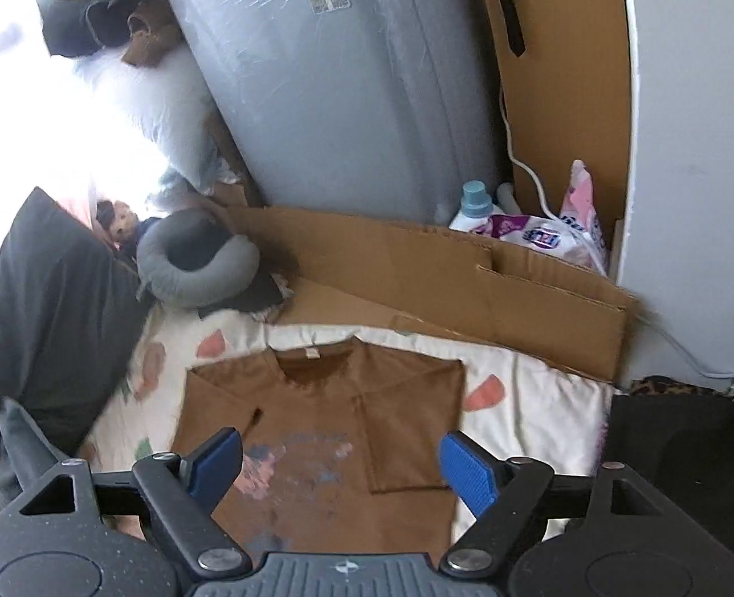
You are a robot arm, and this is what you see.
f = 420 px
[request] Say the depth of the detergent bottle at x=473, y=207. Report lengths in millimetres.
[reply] 699mm
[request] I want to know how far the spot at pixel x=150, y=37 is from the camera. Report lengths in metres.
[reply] 0.659m
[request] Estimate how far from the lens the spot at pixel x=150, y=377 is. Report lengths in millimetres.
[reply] 885mm
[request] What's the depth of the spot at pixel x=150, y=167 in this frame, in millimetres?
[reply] 879mm
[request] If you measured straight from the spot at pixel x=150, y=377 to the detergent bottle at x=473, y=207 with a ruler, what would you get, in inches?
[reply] 30.9in
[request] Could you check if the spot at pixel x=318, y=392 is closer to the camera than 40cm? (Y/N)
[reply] N
